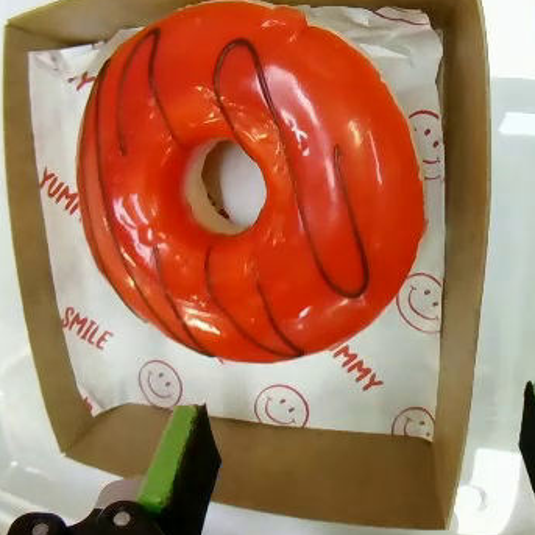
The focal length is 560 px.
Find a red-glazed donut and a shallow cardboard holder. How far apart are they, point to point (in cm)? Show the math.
Red-glazed donut: at (237, 70), depth ≈ 11.8 cm
Shallow cardboard holder: at (334, 476), depth ≈ 16.4 cm
Offset in the image plane ≈ 11.0 cm
Depth offset = 16.4 - 11.8 = 4.6 cm
Total distance = √(offset in the image plane² + depth offset²) = √(11.0² + 4.6²) = 11.9 cm
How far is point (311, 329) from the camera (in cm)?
13.5
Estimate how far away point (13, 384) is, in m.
0.217
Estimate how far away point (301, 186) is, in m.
0.123
